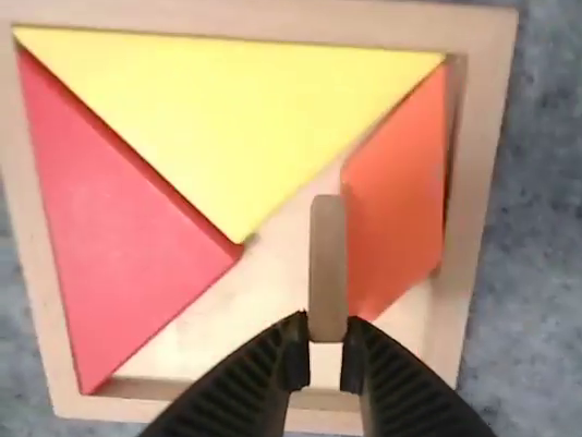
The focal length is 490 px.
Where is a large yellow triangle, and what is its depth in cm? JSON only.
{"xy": [228, 108], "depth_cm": 11.9}
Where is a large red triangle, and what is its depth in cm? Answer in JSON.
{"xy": [110, 229], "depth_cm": 13.1}
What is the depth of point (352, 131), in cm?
11.8
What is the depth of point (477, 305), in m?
0.145
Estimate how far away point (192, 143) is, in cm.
12.2
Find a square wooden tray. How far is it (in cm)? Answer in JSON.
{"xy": [480, 154], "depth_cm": 12.1}
